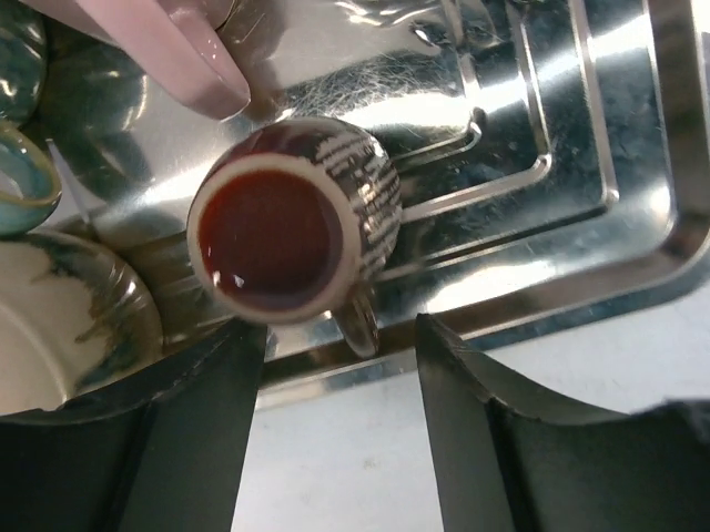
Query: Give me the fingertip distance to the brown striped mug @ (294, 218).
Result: 0.055 m
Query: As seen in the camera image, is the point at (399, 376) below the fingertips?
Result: yes
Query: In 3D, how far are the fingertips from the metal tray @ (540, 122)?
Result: 0.112 m
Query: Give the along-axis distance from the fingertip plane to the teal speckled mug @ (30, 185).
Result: 0.041 m
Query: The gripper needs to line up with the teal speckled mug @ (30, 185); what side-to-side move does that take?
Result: 0.114 m left
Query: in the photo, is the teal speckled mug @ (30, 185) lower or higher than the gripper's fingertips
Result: higher
